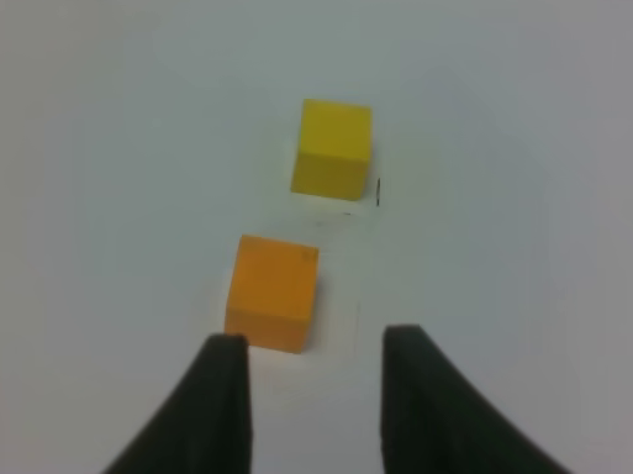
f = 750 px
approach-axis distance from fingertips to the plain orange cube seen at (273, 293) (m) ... 0.21
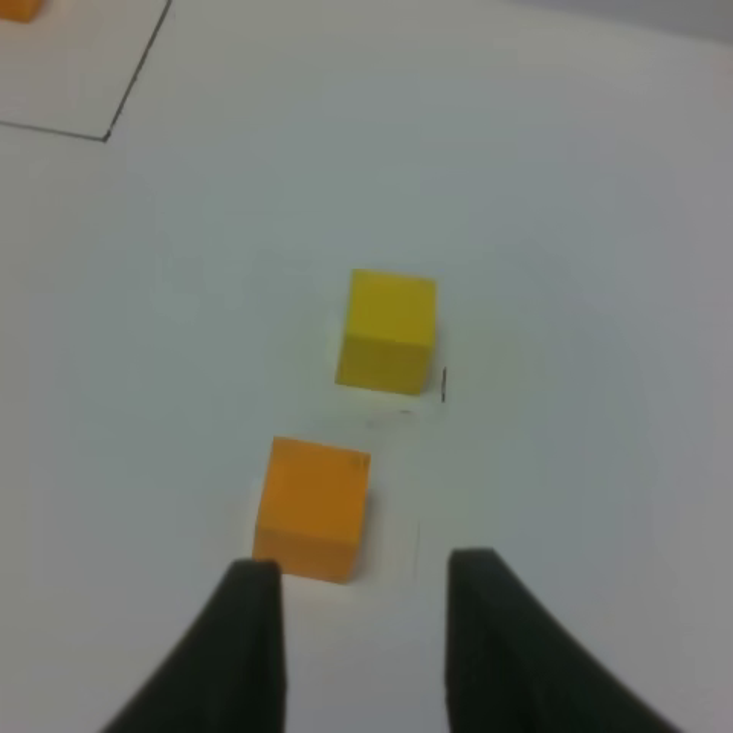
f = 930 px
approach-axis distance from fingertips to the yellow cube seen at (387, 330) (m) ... 0.28
